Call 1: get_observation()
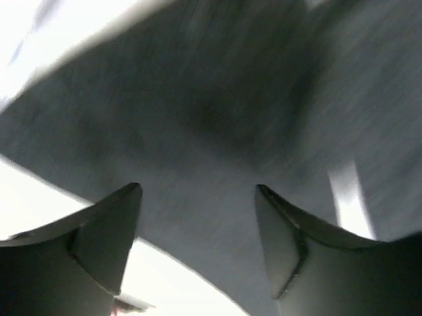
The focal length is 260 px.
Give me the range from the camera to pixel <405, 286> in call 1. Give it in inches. 1.5
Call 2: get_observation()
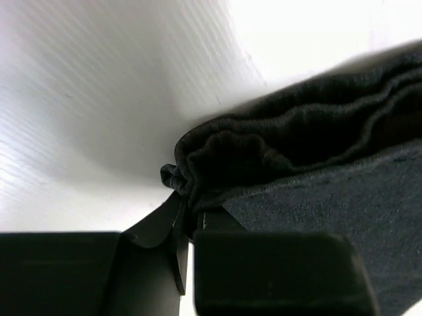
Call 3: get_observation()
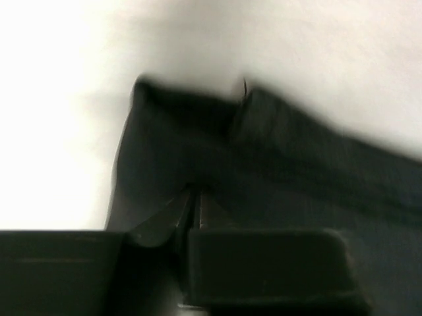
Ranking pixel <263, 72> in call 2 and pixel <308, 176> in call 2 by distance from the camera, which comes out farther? pixel <308, 176> in call 2
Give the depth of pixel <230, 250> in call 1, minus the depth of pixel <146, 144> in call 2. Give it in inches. 5.0
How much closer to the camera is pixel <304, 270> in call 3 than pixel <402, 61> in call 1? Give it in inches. 3.2
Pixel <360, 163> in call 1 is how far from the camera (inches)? 6.1
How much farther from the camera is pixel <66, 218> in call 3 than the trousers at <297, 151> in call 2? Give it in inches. 3.6
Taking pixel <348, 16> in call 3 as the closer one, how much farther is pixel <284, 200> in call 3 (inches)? 1.7
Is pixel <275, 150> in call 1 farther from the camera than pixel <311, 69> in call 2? yes
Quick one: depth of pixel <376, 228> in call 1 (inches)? 7.8
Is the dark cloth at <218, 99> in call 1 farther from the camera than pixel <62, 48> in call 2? yes
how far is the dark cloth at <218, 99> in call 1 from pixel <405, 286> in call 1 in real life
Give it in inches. 4.6
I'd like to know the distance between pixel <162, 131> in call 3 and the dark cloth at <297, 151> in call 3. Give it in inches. 3.1
